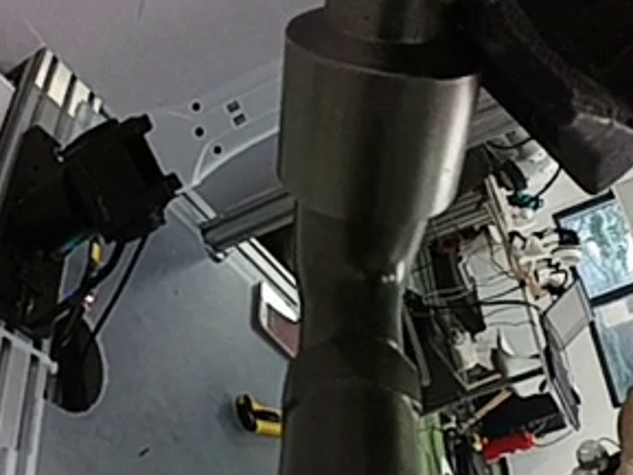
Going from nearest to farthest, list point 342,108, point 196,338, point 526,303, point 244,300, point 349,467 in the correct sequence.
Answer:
point 349,467 → point 342,108 → point 196,338 → point 244,300 → point 526,303

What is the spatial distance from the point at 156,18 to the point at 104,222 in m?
0.241

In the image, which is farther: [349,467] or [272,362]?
[272,362]

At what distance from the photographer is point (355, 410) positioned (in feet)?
0.293

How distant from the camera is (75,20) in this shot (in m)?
0.659

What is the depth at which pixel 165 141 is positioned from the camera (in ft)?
1.702

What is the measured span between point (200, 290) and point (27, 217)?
28.9 cm

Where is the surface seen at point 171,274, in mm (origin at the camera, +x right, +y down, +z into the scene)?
(-153, 39, 782)

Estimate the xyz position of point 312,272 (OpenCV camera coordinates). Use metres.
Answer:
(-0.001, 0.005, 0.116)

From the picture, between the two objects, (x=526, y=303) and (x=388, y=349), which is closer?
(x=388, y=349)

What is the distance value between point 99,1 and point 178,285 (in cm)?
30.7

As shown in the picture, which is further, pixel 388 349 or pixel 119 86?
pixel 119 86

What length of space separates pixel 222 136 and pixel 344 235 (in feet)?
1.360

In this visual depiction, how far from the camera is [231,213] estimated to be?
877 mm

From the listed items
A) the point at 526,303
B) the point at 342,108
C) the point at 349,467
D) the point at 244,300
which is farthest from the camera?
the point at 526,303

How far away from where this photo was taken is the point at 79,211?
1.825 ft

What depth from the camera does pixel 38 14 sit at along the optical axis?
647 mm

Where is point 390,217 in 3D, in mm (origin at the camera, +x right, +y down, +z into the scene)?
(11, -3, 115)

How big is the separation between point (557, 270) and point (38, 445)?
2.766 metres

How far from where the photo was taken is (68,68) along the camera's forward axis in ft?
2.295

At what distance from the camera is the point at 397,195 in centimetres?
11.4

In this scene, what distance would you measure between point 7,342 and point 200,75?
1.089ft

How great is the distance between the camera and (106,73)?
71.1 cm
